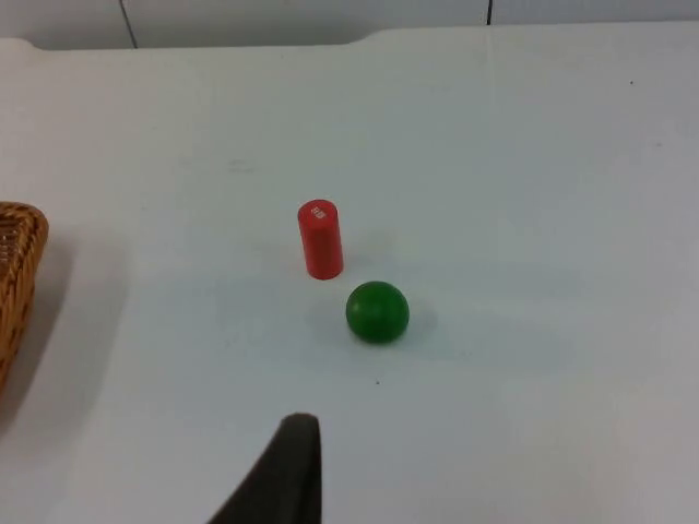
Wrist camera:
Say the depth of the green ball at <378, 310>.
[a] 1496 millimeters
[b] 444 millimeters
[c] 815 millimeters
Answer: [b]
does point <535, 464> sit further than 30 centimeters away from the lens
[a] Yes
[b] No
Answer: [a]
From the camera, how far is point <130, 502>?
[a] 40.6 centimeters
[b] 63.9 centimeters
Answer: [a]
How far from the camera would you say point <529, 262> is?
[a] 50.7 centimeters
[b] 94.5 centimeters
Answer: [a]
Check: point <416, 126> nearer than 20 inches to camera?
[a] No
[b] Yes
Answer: [a]
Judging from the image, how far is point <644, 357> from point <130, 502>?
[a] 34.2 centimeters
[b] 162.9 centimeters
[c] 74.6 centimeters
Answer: [a]
